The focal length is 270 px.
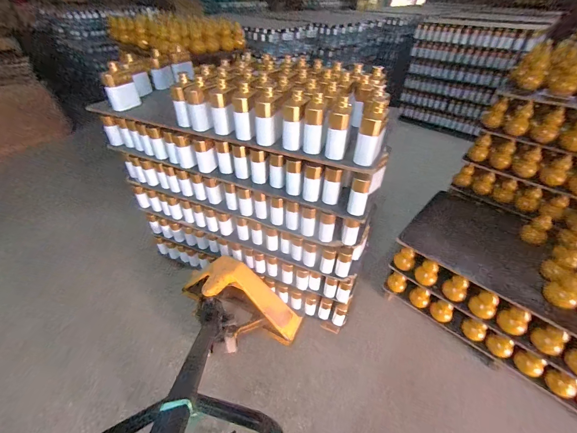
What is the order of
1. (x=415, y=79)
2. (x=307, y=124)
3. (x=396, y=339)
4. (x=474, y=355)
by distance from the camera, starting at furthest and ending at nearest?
(x=415, y=79) → (x=396, y=339) → (x=474, y=355) → (x=307, y=124)

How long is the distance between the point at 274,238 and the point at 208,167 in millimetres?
399

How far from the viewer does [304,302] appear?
1281 mm

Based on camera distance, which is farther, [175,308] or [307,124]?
[175,308]

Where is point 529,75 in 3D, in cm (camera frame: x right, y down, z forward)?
(112.2, -65.6, 124.5)

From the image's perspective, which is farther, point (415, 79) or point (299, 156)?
point (415, 79)

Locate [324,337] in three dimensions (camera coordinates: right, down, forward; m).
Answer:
(0.179, 0.593, 1.315)

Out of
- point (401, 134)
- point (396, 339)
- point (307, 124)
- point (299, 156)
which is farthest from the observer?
point (401, 134)

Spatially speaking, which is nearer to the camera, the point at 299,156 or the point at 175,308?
the point at 299,156

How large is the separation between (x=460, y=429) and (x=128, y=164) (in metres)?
1.928

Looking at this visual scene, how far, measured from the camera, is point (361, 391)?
1168 mm

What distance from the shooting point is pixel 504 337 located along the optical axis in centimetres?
115.3

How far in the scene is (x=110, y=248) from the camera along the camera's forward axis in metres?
1.483

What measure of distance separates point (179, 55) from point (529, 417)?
2.238m

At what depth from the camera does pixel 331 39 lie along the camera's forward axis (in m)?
2.323

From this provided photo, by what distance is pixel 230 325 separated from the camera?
1153 millimetres

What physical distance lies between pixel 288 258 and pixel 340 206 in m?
0.409

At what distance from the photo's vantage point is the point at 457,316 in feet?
4.211

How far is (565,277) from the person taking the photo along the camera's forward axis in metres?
1.001

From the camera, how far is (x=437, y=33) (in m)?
1.366

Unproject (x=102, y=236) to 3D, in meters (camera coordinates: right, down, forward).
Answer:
(-1.012, 0.108, 1.455)

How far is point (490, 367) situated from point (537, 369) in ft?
0.543

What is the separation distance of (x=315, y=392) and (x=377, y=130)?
1.100 metres
